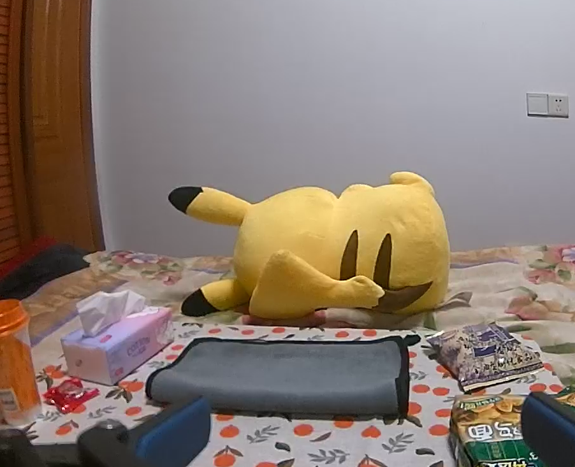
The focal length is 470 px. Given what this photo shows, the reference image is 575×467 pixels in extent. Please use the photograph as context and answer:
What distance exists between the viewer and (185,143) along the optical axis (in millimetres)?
2065

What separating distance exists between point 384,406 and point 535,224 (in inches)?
60.94

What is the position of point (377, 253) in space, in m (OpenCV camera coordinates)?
(0.148, 0.032, 0.775)

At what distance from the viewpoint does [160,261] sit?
4.064 ft

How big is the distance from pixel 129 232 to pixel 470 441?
2116 millimetres

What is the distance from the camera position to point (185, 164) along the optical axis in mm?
2084

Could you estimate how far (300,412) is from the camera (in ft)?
1.597

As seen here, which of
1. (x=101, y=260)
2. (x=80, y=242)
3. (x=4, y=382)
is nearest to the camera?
(x=4, y=382)

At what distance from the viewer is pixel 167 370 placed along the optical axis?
568 millimetres

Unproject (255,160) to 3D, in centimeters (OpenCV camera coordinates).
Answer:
(-13.8, -30.8, 199.0)

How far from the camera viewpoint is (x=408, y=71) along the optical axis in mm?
1750

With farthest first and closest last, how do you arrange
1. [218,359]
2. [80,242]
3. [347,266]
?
[80,242] → [347,266] → [218,359]

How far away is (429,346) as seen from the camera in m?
0.633

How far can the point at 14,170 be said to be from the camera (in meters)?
1.064

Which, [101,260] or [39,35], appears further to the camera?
[39,35]

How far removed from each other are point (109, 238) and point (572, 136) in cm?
216.4

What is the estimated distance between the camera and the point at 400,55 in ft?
5.730

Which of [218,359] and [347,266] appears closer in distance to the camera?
[218,359]

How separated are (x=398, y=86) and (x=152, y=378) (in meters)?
1.566

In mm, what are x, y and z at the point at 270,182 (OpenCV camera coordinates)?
(-74, -215, 1992)

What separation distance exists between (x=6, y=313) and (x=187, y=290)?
59.7 centimetres

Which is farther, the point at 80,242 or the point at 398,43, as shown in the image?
the point at 80,242

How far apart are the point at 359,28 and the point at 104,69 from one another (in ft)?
4.019
